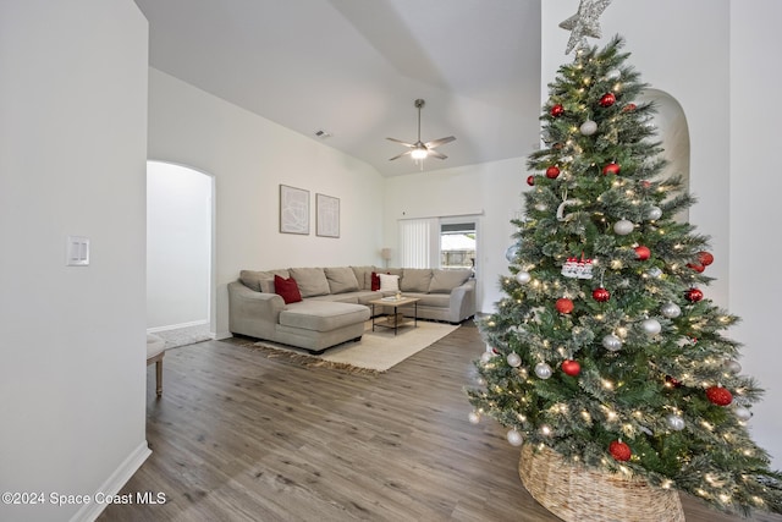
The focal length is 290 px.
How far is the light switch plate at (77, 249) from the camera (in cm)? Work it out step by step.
Opposite edges: (78, 236), (78, 266)
True span ≈ 12.1 cm
Apparent span = 266 − 236 = 30 px
Depth = focal length × true span / apparent span = 290 × 12.1 / 30 = 117.0 cm
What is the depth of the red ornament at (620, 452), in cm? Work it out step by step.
Opposite edges: (608, 451), (631, 451)
True span ≈ 8.1 cm
Apparent span = 631 − 608 = 23 px
Depth = focal length × true span / apparent span = 290 × 8.1 / 23 = 102.1 cm
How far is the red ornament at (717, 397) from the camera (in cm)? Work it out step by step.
Opposite edges: (706, 395), (732, 396)
True span ≈ 9.5 cm
Apparent span = √((732 − 706)² + (396 − 395)²) = 26 px
Depth = focal length × true span / apparent span = 290 × 9.5 / 26 = 106.0 cm
